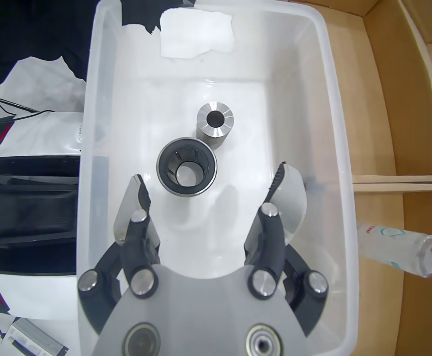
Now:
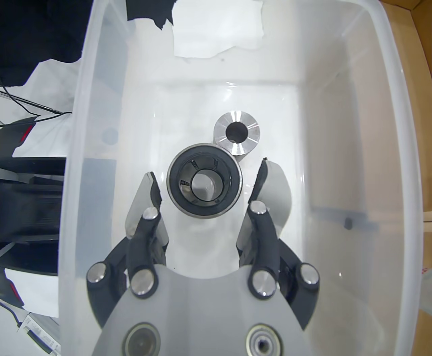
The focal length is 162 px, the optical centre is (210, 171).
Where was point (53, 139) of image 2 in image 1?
[33, 137]
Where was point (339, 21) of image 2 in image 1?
[292, 30]
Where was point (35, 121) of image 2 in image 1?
[14, 120]
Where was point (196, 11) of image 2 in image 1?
[180, 21]
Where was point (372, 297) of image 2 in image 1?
[324, 238]
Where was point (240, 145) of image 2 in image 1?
[218, 129]
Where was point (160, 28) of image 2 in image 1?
[150, 33]
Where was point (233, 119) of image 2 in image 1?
[211, 109]
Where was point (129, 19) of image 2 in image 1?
[123, 24]
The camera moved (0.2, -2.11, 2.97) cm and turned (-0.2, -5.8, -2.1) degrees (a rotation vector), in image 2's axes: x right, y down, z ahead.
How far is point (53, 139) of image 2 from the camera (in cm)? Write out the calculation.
Same point in image 1: (33, 137)
Lens distortion: too large to triangulate
Depth: about 41.7 cm
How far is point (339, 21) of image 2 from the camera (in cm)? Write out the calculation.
Same point in image 1: (292, 30)
Lens distortion: too large to triangulate
Depth: about 10.8 cm
